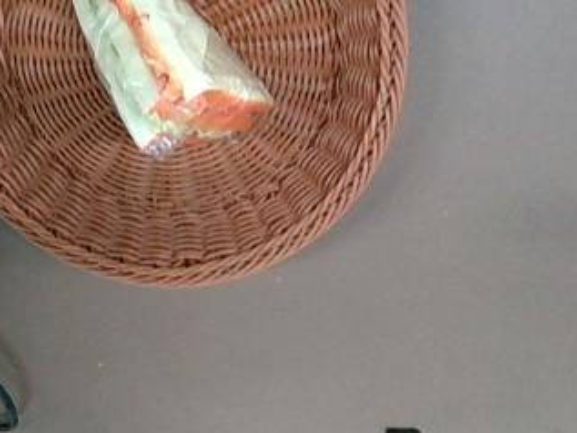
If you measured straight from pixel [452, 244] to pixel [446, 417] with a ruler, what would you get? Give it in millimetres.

Approximately 146 millimeters.

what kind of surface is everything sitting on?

a plain grey surface

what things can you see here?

a wicker basket, a wrapped sandwich, and bits of dark objects at the edges

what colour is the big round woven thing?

it's a reddish brown.

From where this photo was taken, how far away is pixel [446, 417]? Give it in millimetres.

Approximately 563 millimeters.

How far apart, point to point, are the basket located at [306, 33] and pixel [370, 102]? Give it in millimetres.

Approximately 64 millimeters.

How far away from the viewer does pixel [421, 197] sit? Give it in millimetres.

Approximately 502 millimeters.

